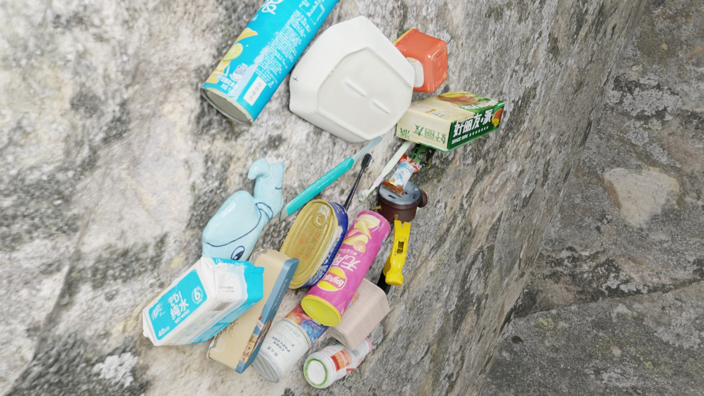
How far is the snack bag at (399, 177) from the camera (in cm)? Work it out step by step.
Edge pixels: (412, 159), (391, 190)
Physical span parallel to the image plane: about 7.2 cm
Span in the image = sqrt((412 - 391)^2 + (190 - 159)^2) = 37 px
Focal length: about 500 px
Depth = focal length * physical span / span in the image = 500 * 7.2 / 37 = 97.3 cm
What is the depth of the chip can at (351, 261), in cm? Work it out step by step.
Edge pixels: (383, 216), (315, 320)
Physical span parallel to the image plane: about 21.4 cm
Span in the image = sqrt((383 - 315)^2 + (320 - 216)^2) = 124 px
Depth = focal length * physical span / span in the image = 500 * 21.4 / 124 = 86.3 cm
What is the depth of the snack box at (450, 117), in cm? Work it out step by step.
Edge pixels: (409, 106), (497, 128)
Physical span parallel to the image plane: about 17.7 cm
Span in the image = sqrt((497 - 409)^2 + (128 - 106)^2) = 91 px
Depth = focal length * physical span / span in the image = 500 * 17.7 / 91 = 97.3 cm
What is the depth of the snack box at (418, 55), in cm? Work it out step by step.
Edge pixels: (416, 28), (416, 91)
Physical span parallel to the image plane: about 10.5 cm
Span in the image = 91 - 28 = 63 px
Depth = focal length * physical span / span in the image = 500 * 10.5 / 63 = 83.3 cm
